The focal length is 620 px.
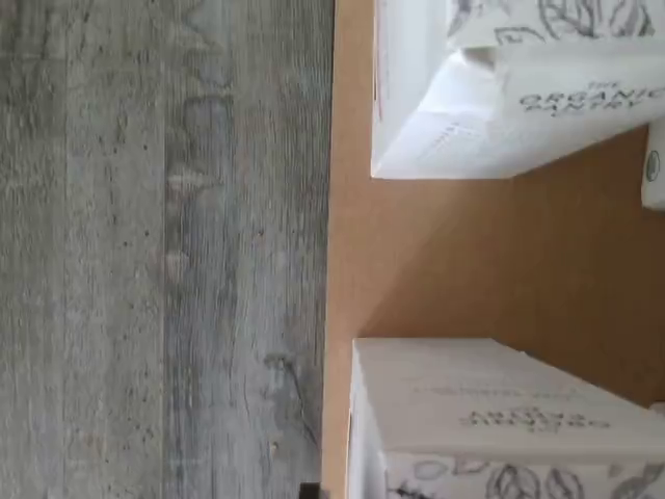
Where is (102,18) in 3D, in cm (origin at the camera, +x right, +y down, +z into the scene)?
(-13.4, -13.6, 35.5)

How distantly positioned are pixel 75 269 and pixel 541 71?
307mm

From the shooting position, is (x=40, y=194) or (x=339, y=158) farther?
(x=40, y=194)

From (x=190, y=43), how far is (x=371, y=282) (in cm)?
17.9

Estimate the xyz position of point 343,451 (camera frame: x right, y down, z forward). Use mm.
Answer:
(1, 88, 290)

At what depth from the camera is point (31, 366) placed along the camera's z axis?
1.166ft

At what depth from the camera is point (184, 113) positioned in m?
0.358

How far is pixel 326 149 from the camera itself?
0.363m

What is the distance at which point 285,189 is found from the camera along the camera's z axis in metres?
0.362

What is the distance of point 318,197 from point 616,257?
16.2 centimetres

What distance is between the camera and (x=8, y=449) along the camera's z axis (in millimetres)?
356

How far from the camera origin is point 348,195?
0.293 meters

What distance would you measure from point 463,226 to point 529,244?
31mm

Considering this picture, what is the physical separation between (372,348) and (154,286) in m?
0.160

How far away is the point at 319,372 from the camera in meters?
0.364

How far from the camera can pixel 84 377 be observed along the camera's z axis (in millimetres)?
357

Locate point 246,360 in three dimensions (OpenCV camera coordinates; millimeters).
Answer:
(-55, 57, 362)

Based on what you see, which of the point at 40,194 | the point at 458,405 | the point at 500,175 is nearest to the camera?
the point at 458,405

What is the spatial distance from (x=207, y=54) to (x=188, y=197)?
0.267 ft

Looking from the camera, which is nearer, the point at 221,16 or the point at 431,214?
the point at 431,214

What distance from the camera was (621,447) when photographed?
4.45 inches

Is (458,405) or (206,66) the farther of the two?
(206,66)

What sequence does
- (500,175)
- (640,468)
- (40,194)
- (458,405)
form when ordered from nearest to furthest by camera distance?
(640,468)
(458,405)
(500,175)
(40,194)
